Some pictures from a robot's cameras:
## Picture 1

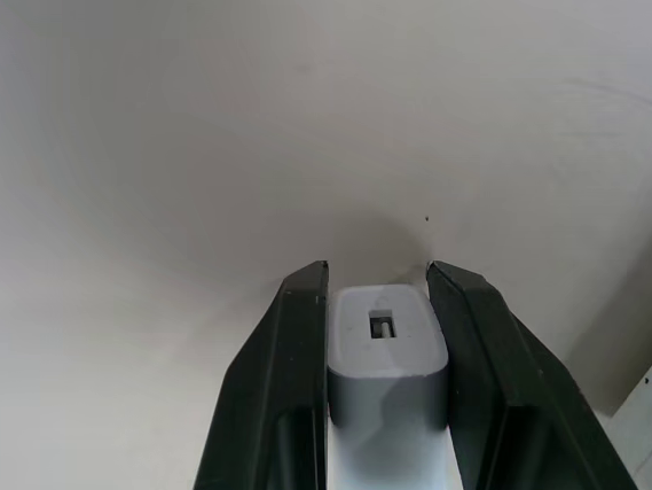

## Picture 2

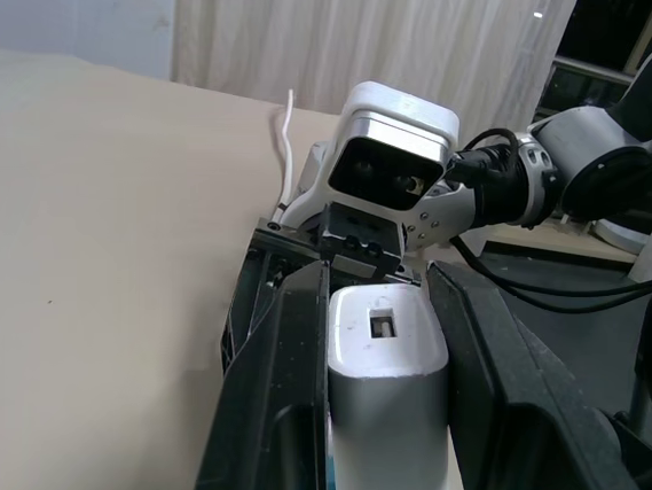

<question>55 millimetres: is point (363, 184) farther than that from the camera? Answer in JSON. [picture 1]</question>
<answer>{"result": true}</answer>
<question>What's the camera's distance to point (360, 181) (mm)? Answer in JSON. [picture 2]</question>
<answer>{"result_mm": 191}</answer>
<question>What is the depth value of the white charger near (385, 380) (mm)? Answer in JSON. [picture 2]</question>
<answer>{"result_mm": 74}</answer>
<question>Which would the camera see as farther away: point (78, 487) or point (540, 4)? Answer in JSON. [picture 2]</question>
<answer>{"result": "point (540, 4)"}</answer>
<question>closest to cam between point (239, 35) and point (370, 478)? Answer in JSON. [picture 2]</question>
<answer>{"result": "point (370, 478)"}</answer>
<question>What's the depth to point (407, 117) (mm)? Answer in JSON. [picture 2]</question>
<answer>{"result_mm": 172}</answer>
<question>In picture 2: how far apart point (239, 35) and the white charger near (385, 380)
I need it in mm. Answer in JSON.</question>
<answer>{"result_mm": 1288}</answer>
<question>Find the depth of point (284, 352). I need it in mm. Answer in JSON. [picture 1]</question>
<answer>{"result_mm": 67}</answer>
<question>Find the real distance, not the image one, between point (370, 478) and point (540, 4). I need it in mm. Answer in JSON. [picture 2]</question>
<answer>{"result_mm": 1580}</answer>
